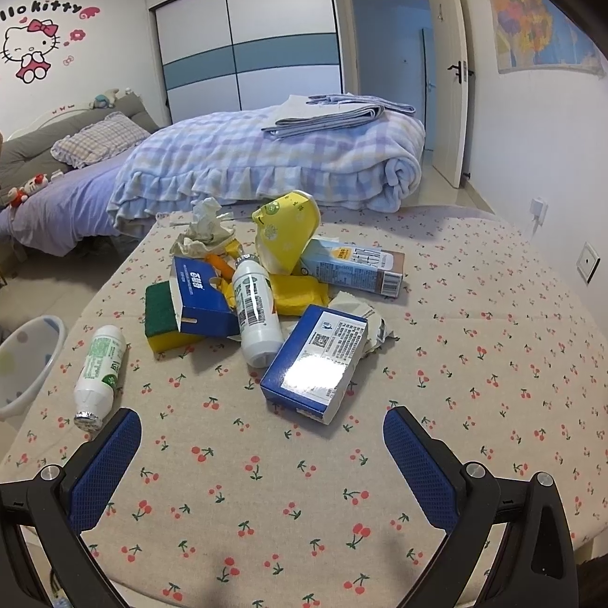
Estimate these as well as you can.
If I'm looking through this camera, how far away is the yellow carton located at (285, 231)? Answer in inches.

11.1 inches

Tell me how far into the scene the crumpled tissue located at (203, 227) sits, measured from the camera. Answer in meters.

0.377 meters

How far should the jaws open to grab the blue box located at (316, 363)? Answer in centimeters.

6.0 centimeters

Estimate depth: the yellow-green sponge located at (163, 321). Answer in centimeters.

27.4 centimeters

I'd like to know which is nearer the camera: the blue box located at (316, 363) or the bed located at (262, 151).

The blue box

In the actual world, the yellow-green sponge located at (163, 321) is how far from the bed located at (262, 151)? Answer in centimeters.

35.7 centimeters

